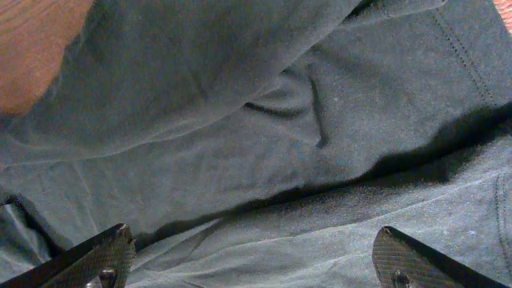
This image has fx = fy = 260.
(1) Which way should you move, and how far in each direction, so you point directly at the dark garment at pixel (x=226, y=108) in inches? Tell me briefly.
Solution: About 0.8 in left and 0.5 in up.
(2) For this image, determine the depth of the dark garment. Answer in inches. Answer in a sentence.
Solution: That's 7.7 in.
